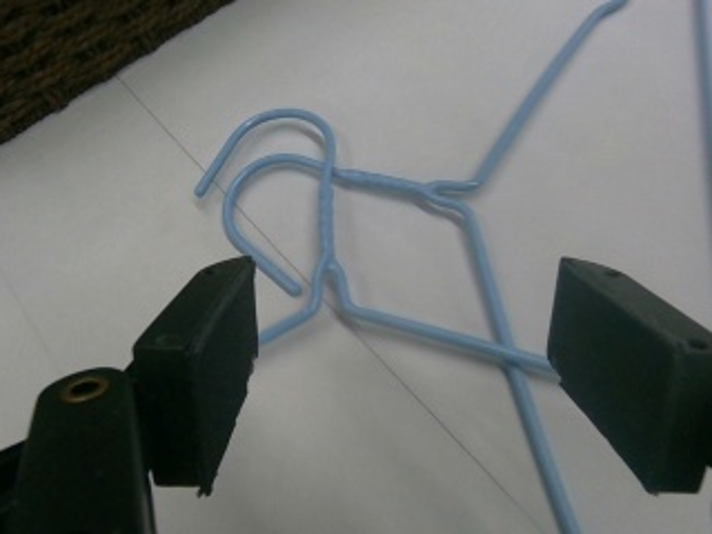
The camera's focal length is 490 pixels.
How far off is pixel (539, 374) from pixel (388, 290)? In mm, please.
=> 62
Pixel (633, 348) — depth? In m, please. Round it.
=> 0.08
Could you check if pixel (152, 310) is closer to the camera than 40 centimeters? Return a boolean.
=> True
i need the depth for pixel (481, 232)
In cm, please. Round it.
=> 19
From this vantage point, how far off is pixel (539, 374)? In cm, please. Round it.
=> 17
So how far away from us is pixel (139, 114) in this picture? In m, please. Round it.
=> 0.23
